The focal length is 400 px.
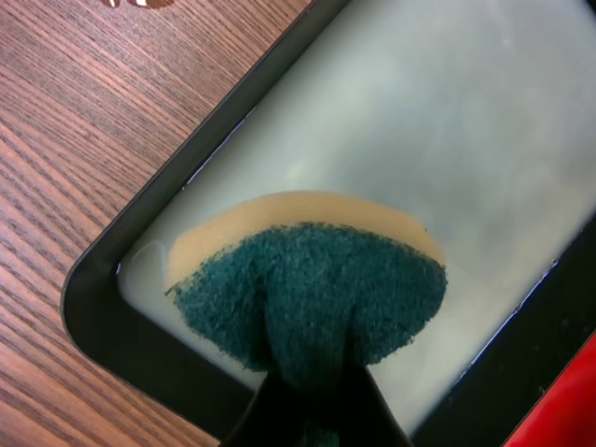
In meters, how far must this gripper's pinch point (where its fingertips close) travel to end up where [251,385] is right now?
0.109

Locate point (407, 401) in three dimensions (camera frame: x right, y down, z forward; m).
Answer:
(0.058, 0.094, 0.209)

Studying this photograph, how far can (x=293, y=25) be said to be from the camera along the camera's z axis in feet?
0.444

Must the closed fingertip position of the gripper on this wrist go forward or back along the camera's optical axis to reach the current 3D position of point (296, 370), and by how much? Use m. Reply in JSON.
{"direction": "back", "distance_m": 0.022}

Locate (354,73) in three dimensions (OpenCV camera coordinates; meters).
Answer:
(0.026, -0.067, 0.181)

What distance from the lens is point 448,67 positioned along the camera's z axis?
188 millimetres

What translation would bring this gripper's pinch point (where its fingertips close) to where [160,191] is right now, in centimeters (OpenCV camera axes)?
(-5.5, -4.6, 5.7)

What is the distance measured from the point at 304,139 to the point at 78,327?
0.372 feet

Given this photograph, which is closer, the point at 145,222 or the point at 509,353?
the point at 145,222

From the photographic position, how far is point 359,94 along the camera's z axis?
0.182 m

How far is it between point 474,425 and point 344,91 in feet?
0.562

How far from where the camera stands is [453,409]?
0.204 metres

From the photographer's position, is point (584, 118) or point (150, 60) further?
point (584, 118)

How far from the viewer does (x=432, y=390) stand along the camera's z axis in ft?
0.689

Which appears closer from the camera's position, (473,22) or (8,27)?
(8,27)

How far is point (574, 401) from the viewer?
0.230 meters

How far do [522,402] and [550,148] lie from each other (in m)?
0.129

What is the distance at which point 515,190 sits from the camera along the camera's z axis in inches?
8.00

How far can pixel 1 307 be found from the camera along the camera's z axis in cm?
17.1

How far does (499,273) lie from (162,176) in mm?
173

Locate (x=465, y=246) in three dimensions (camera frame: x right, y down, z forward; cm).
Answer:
(8.6, 1.2, 20.2)

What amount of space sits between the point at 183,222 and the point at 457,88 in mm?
143

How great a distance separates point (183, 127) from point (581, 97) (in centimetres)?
20.2

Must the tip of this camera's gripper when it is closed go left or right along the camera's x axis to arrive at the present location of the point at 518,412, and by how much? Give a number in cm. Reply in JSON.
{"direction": "right", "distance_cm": 9.7}

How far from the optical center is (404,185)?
0.192 metres
